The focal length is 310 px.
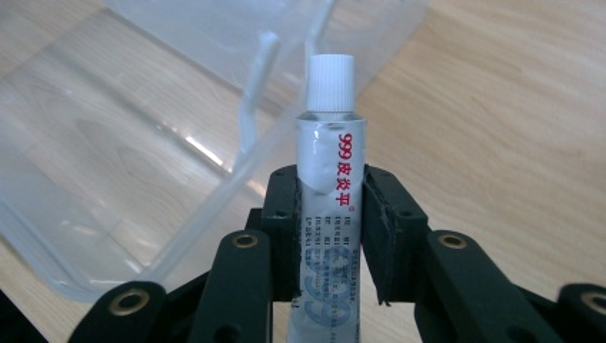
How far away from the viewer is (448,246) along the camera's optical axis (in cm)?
6.8

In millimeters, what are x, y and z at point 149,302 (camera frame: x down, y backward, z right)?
(24, -57, -28)

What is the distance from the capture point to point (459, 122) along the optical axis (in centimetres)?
27.7

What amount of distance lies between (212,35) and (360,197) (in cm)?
30.1

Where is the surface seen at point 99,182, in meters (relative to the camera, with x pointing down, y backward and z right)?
(0.009, -0.261, -0.172)

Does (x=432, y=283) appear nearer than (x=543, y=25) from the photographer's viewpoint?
Yes

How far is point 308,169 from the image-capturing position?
9.0 cm

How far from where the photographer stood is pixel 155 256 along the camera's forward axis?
0.24 m

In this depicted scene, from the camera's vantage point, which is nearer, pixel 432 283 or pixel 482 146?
pixel 432 283

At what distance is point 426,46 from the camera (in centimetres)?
31.4

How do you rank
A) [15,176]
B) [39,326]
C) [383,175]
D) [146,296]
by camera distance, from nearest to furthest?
1. [146,296]
2. [383,175]
3. [39,326]
4. [15,176]

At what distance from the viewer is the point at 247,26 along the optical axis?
0.33m

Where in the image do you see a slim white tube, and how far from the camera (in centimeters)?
(329, 186), 8.9 centimeters

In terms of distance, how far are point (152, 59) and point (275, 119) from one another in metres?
0.15

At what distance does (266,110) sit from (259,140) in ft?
0.10

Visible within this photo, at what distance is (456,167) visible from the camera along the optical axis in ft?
0.85

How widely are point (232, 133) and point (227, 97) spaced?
4.0cm

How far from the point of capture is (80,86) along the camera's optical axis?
0.999 ft
